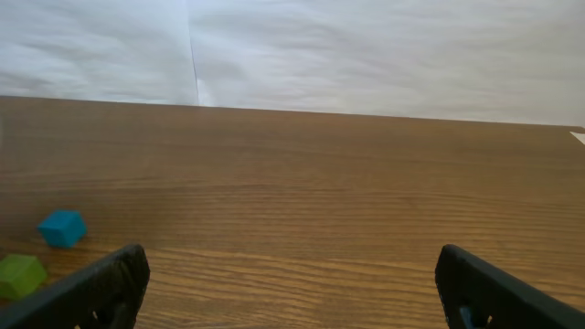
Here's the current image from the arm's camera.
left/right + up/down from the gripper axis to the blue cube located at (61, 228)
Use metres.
0.237 left / 0.125 down
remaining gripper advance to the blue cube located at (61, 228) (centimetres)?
15.9
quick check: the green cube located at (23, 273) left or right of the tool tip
left
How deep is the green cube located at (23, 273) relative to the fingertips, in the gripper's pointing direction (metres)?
0.104
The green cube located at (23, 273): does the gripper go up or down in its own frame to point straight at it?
down
